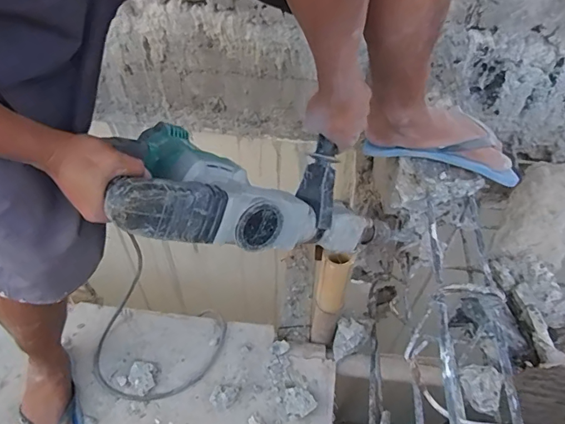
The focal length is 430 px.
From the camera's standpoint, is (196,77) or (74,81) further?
(196,77)

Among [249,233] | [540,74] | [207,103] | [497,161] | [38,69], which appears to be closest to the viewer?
[38,69]

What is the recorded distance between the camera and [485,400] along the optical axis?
2.072ft

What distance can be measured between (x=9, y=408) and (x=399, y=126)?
0.891 meters

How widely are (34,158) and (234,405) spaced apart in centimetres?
61.8

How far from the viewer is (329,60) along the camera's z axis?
440 millimetres

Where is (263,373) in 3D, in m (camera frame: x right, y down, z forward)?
(-0.040, 0.332, 0.873)

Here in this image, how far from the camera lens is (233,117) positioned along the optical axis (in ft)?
3.537

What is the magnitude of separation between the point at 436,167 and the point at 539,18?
1.258 feet

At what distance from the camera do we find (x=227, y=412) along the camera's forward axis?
32.17 inches

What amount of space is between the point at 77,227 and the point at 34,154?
5.27 inches

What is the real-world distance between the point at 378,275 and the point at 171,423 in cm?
53.3

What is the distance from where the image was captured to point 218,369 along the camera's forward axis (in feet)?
2.869

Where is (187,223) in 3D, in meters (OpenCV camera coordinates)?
(-0.100, 0.012, 0.452)

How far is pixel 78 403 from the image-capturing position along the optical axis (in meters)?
0.814

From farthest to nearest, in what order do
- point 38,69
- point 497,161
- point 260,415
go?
point 260,415 > point 497,161 > point 38,69

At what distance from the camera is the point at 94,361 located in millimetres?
887

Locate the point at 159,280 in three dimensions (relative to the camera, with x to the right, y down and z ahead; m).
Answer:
(-0.522, 0.289, 1.798)

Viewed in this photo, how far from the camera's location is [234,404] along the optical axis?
825 mm

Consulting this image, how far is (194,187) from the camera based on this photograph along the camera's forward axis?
451mm

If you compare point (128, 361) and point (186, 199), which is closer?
point (186, 199)

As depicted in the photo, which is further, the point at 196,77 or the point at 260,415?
the point at 196,77

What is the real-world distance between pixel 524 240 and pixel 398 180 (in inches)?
10.96
